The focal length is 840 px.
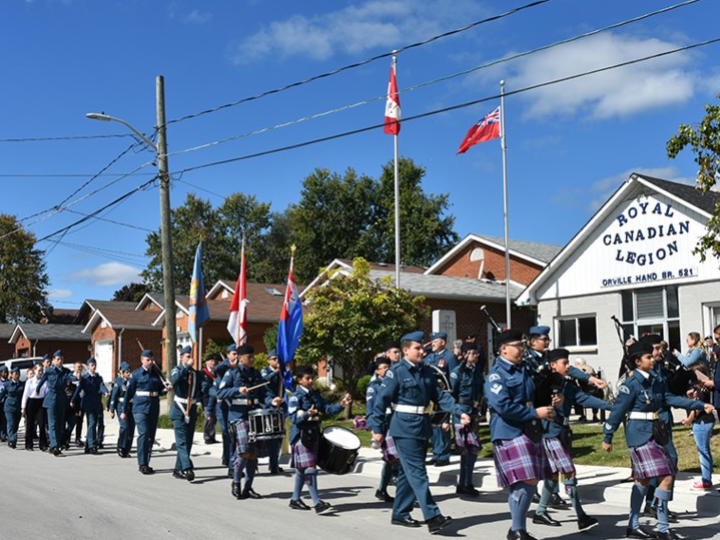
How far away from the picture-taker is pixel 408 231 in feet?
190

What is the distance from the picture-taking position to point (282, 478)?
1299 centimetres

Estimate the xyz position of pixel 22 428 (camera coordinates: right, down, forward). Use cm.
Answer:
(-1002, 470, 2449)

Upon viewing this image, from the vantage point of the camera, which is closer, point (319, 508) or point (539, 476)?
point (539, 476)

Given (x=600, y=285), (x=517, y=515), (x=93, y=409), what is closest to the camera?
(x=517, y=515)

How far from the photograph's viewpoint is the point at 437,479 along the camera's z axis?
1260 centimetres

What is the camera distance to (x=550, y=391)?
28.9 ft

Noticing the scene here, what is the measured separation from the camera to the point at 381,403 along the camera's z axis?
8881 millimetres

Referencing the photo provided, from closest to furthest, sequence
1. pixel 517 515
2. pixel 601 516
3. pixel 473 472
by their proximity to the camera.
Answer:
pixel 517 515 → pixel 601 516 → pixel 473 472

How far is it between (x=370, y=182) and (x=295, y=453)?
5141 centimetres

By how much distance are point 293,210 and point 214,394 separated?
4836 centimetres

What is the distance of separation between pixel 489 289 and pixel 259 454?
19.4 meters

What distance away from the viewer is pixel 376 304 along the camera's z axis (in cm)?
2111

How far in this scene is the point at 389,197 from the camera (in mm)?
60000

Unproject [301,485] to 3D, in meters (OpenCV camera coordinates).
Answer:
(-0.70, 2.58, 10.04)

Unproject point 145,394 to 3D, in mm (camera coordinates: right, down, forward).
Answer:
(-3627, 2102, 14043)

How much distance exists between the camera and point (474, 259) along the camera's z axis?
3682 cm

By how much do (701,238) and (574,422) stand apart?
607 centimetres

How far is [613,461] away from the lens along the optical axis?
12.9 m

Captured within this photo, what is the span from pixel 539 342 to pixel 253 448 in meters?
3.89

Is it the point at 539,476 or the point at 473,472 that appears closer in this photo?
the point at 539,476

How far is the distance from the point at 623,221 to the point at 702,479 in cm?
1202
